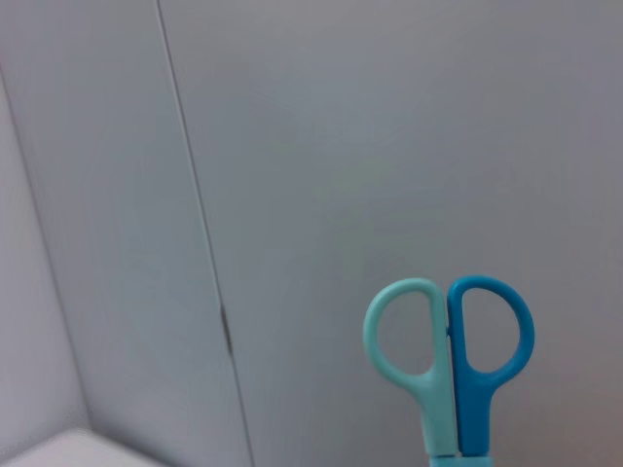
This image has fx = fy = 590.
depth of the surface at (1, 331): 0.791 meters
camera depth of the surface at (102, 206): 0.666 meters
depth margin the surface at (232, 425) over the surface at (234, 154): 0.113 meters
